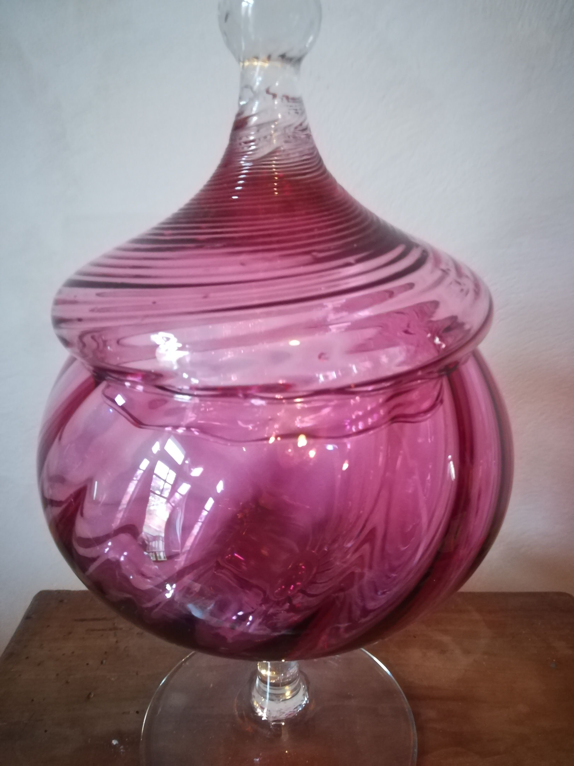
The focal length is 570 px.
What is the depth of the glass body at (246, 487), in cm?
23.8
